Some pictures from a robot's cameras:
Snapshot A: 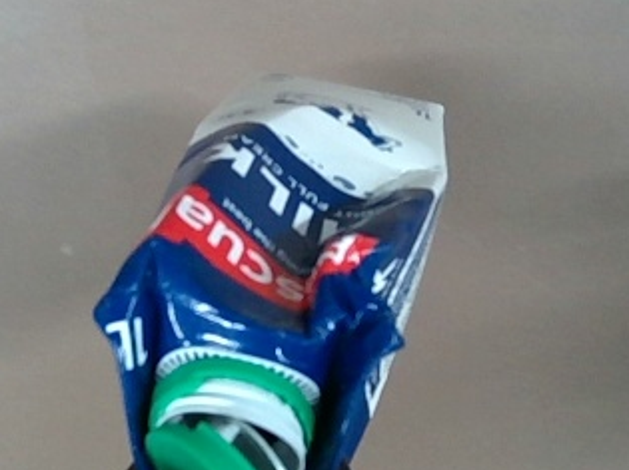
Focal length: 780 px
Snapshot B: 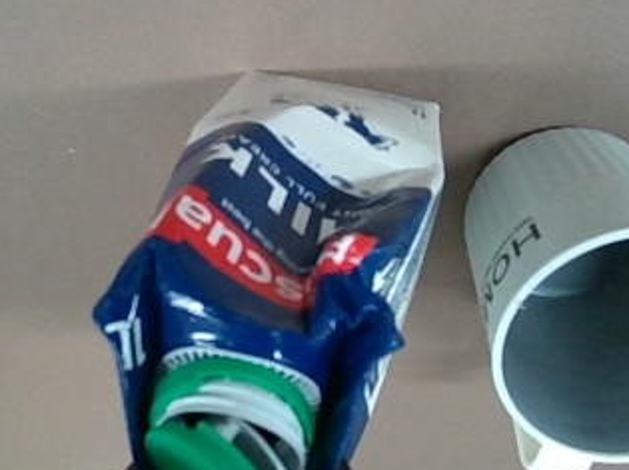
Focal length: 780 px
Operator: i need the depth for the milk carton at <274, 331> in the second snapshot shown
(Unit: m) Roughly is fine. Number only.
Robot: 0.14
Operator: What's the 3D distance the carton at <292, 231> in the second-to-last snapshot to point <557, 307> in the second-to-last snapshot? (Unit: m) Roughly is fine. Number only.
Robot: 0.35
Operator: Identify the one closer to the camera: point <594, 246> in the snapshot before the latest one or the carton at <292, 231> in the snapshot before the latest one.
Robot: carton at <292, 231> in the snapshot before the latest one
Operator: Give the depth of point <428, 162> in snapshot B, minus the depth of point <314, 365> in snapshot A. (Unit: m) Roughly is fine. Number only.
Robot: 0.11
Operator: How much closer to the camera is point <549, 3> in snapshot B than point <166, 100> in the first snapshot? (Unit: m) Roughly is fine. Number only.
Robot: 0.14
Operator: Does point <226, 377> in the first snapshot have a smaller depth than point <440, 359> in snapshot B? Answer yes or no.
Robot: Yes.
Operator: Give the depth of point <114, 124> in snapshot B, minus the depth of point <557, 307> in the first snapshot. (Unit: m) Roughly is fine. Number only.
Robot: -0.16
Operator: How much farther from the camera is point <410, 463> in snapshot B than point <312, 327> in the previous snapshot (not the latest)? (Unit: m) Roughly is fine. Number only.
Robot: 0.25
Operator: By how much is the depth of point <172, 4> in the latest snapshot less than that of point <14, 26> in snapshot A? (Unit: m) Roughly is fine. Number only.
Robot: 0.12
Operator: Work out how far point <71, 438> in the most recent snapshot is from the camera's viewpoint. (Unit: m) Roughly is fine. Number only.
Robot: 0.38
